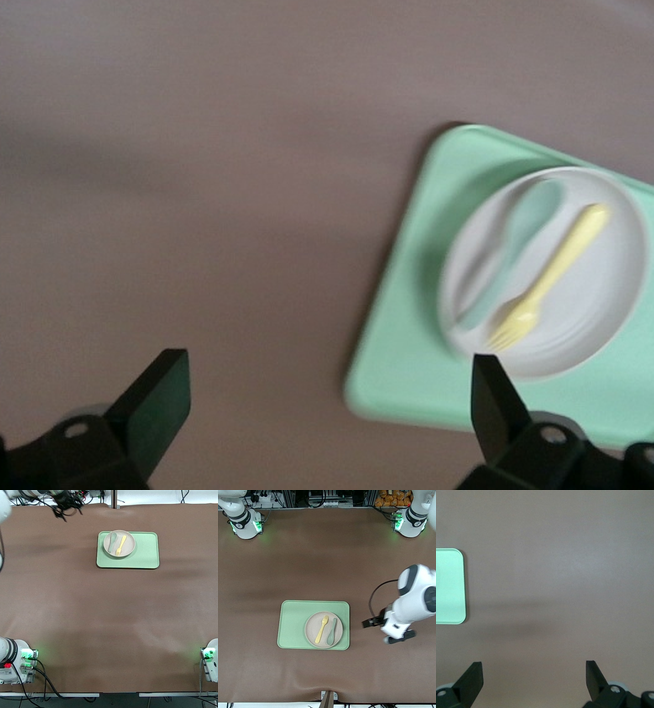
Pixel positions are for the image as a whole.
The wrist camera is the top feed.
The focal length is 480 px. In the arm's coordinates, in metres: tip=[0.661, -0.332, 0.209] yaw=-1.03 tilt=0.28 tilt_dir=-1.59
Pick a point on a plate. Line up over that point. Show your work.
Plate: at (611, 268)
Going straight down, the gripper lands at: (281, 220)
Error right in the image ~ 0.287 m
Error up in the image ~ -0.066 m
Image right, in the arm's axes = (cos(yaw), sin(yaw)) = (cos(-1.03), sin(-1.03)) = (0.515, -0.857)
Image up, in the arm's axes = (-sin(yaw), cos(yaw)) = (0.857, 0.515)
Move = error right * image right + error up * image up = 0.287 * (0.515, -0.857) + (-0.066) * (0.857, 0.515) = (0.091, -0.280) m
New position = tip + move = (0.661, -0.332) + (0.091, -0.280) = (0.752, -0.612) m
Distance to move = sqrt(0.091**2 + (-0.280)**2) = 0.294 m
Lined up before the move (within 0.02 m)? 0.294 >= 0.02, so no
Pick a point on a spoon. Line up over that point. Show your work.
Spoon: at (512, 249)
Going straight down, the gripper lands at: (281, 220)
Error right in the image ~ 0.190 m
Error up in the image ~ -0.039 m
Image right, in the arm's axes = (cos(yaw), sin(yaw)) = (cos(-1.03), sin(-1.03)) = (0.515, -0.857)
Image up, in the arm's axes = (-sin(yaw), cos(yaw)) = (0.857, 0.515)
Move = error right * image right + error up * image up = 0.190 * (0.515, -0.857) + (-0.039) * (0.857, 0.515) = (0.064, -0.183) m
New position = tip + move = (0.661, -0.332) + (0.064, -0.183) = (0.725, -0.515) m
Distance to move = sqrt(0.064**2 + (-0.183)**2) = 0.194 m
Lined up before the move (within 0.02 m)? 0.194 >= 0.02, so no
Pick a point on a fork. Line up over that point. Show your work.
Fork: at (552, 274)
Going straight down, the gripper lands at: (281, 220)
Error right in the image ~ 0.223 m
Error up in the image ~ -0.063 m
Image right, in the arm's axes = (cos(yaw), sin(yaw)) = (cos(-1.03), sin(-1.03)) = (0.515, -0.857)
Image up, in the arm's axes = (-sin(yaw), cos(yaw)) = (0.857, 0.515)
Move = error right * image right + error up * image up = 0.223 * (0.515, -0.857) + (-0.063) * (0.857, 0.515) = (0.061, -0.224) m
New position = tip + move = (0.661, -0.332) + (0.061, -0.224) = (0.722, -0.556) m
Distance to move = sqrt(0.061**2 + (-0.224)**2) = 0.232 m
Lined up before the move (within 0.02 m)? 0.232 >= 0.02, so no
